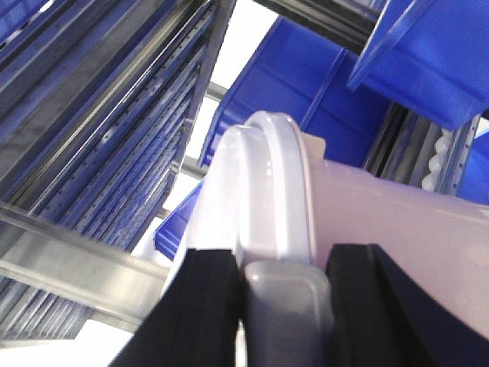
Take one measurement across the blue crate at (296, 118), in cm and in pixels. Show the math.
Real span ≈ 29.5 cm
Edge pixels: (231, 86), (365, 153)
Apparent span = √((365 - 231)² + (153 - 86)²) = 150 px
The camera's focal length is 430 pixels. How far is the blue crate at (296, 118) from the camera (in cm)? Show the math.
Distance = focal length × real span / apparent span = 430 × 29.5 / 150 = 84.6 cm
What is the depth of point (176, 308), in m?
0.084
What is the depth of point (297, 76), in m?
0.864
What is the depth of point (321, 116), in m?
0.848
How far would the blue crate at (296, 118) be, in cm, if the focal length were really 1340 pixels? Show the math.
Distance = focal length × real span / apparent span = 1340 × 29.5 / 150 = 263.5 cm
